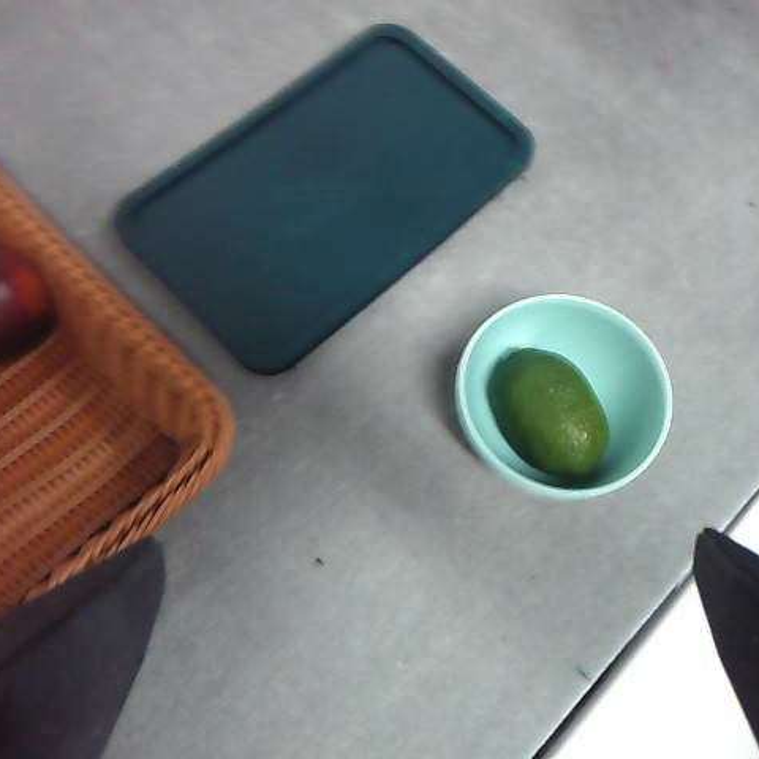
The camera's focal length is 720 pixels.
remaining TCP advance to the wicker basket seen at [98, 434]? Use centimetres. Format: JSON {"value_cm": 28.0}
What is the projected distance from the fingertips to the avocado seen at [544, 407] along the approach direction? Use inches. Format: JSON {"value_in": 10.5}
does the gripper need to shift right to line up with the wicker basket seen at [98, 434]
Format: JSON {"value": false}
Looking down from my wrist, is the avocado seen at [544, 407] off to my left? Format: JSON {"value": false}
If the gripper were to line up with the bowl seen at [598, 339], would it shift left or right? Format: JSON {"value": "right"}
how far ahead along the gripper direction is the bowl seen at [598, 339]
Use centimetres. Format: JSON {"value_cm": 31.4}
